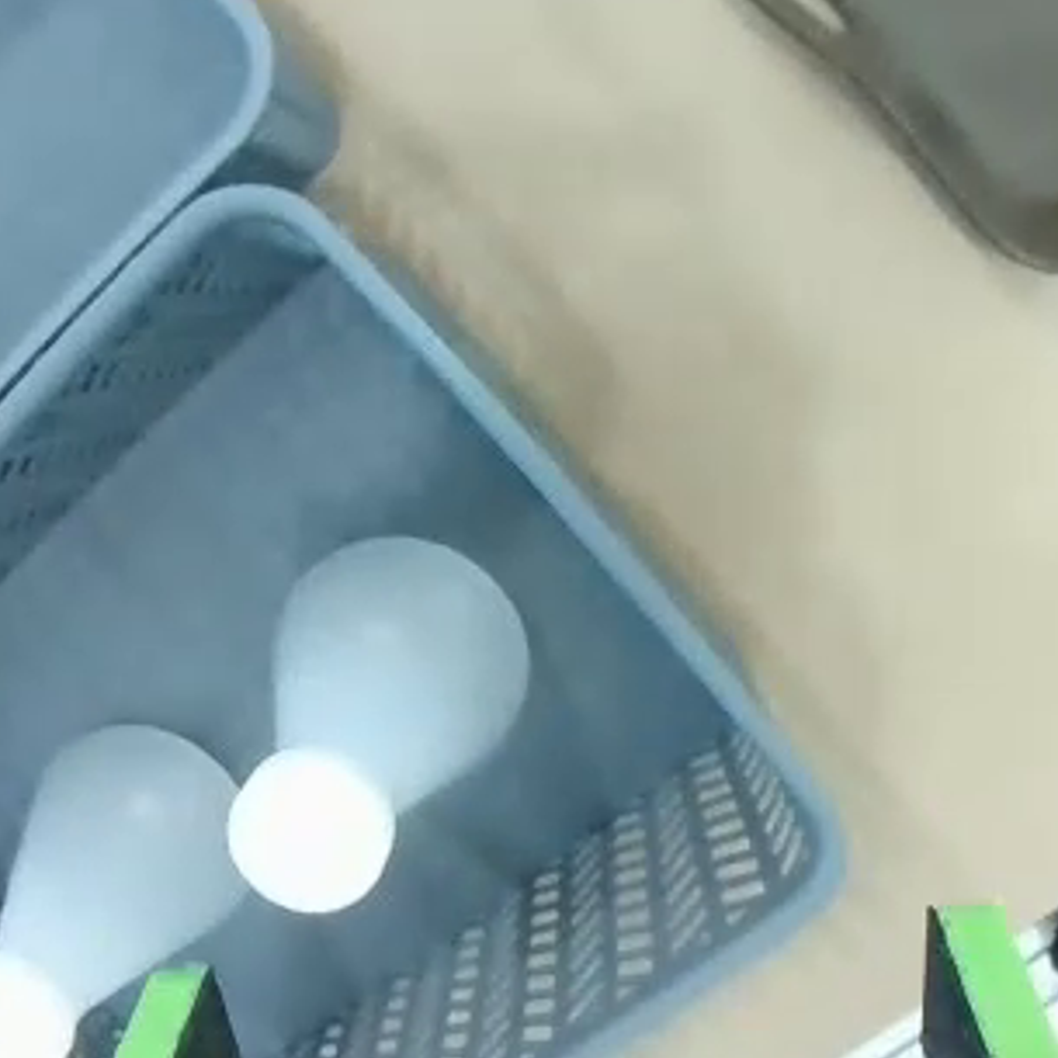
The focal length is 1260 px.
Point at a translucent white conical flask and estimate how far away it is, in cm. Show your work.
Pixel: (400, 650)
Edges: (277, 704), (478, 755)
Apparent size = sqrt((478 - 277)^2 + (755 - 704)^2) = 207 px
Actual size: about 6.1 cm
Distance from the camera = focal length * actual size / apparent size = 1260 * 6.1 / 207 = 37.1 cm
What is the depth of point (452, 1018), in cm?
39.0
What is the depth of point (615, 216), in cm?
37.9
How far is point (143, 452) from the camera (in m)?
0.415
